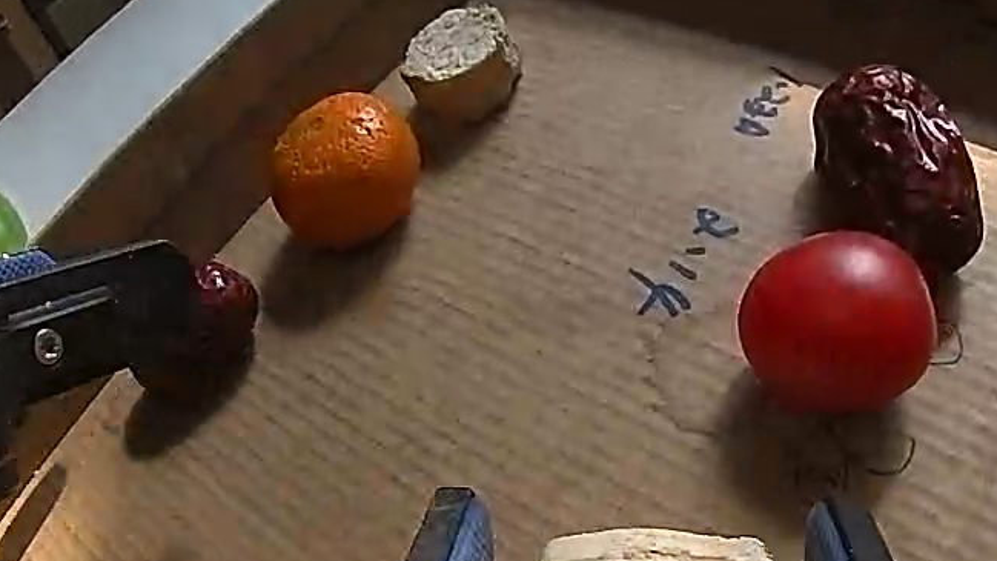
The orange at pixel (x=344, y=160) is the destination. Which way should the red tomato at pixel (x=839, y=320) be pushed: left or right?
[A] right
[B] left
[B] left
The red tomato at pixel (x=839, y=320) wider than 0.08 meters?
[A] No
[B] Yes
[A] No
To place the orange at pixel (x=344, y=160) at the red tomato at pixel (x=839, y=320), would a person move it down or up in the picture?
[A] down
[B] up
[A] down
